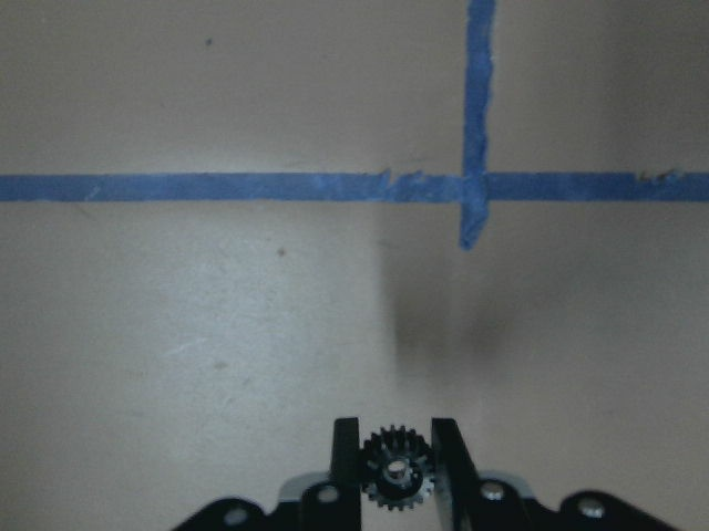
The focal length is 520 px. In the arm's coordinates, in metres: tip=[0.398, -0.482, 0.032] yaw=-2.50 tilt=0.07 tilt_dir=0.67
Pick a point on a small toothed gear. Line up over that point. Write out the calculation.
Small toothed gear: at (397, 458)
Spot straight below the gripper: (394, 450)
Offset right in the picture ≈ 0.001 m
Offset up in the picture ≈ 0.004 m
Picture right, in the arm's axes = (cos(yaw), sin(yaw)) = (cos(-2.50), sin(-2.50)) = (-0.801, -0.598)
Picture up, in the arm's axes = (-sin(yaw), cos(yaw)) = (0.598, -0.801)
Move = offset right * picture right + offset up * picture up = 0.001 * (-0.801, -0.598) + 0.004 * (0.598, -0.801) = (0.002, -0.004) m
Target = tip + move = (0.398, -0.482) + (0.002, -0.004) = (0.400, -0.486) m
Length of the move = sqrt(0.002^2 + (-0.004)^2) = 0.004 m
Already lined up (within 0.02 m)? 0.004 < 0.02, so yes
